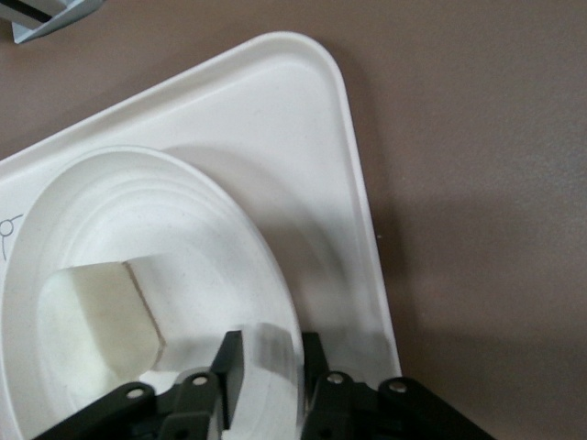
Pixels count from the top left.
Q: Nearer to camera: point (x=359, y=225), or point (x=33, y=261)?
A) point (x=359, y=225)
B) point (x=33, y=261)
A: A) point (x=359, y=225)
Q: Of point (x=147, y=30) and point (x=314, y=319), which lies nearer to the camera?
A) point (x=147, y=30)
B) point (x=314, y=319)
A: B) point (x=314, y=319)
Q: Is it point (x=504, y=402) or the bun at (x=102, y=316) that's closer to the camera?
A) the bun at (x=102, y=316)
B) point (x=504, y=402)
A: B) point (x=504, y=402)
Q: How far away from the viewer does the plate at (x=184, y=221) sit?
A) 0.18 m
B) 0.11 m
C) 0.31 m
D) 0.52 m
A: A) 0.18 m
